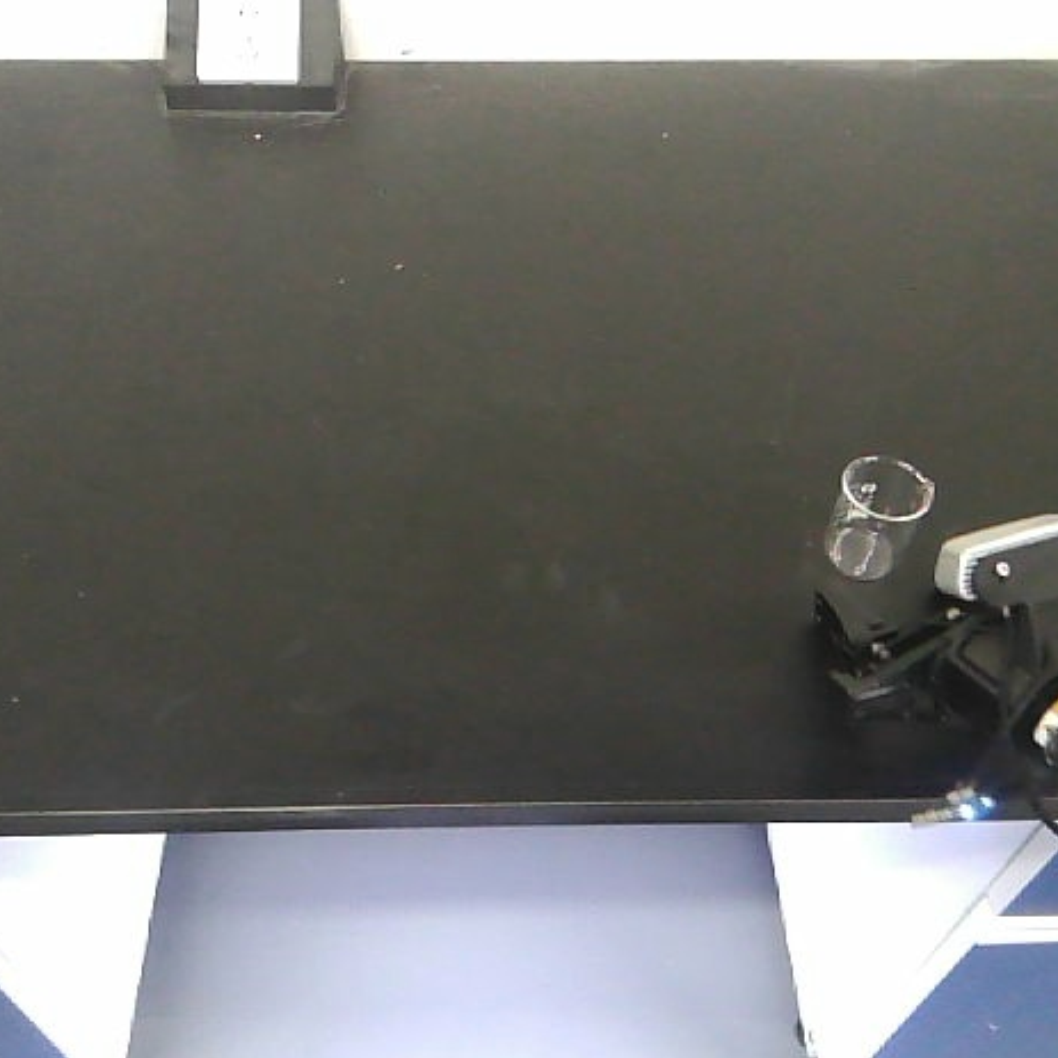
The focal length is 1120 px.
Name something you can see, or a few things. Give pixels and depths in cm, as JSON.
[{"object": "small clear glass beaker", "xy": [878, 494], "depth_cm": 64.8}]
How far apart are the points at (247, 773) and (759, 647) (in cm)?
28.2
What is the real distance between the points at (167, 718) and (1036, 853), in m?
0.524
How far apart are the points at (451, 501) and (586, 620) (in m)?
0.119
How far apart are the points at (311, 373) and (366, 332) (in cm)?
5.3
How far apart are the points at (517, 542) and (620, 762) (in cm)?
15.7
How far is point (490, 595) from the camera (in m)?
0.647
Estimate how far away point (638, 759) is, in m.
0.574
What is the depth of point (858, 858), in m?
1.014
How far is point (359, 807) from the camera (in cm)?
56.1
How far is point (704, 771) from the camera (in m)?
0.573
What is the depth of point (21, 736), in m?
0.588
